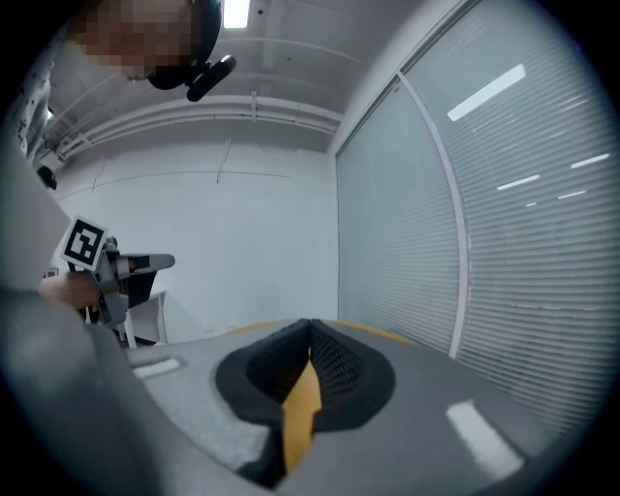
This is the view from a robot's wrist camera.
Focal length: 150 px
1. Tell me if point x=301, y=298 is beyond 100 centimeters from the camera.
Yes.
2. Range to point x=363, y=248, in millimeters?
1031 millimeters.
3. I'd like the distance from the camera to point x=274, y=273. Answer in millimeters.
1549 millimeters.
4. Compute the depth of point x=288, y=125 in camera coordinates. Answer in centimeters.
180.8 centimeters.
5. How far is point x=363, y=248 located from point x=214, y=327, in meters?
1.701 meters.
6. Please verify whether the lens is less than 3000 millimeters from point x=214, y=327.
Yes.
